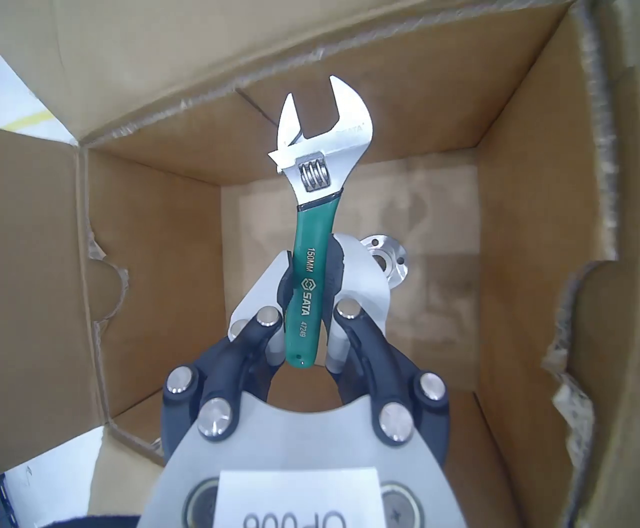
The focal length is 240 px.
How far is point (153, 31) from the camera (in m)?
0.101
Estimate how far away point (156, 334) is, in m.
0.219
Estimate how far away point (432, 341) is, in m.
0.231
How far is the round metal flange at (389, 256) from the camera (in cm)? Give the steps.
Physical span ≈ 5.1 cm
Endpoints: (376, 235), (404, 279)
Span in the image = √((404 - 376)² + (279 - 235)²) = 52 px
Distance = focal length · physical span / span in the image = 240 · 5.1 / 52 = 23.5 cm
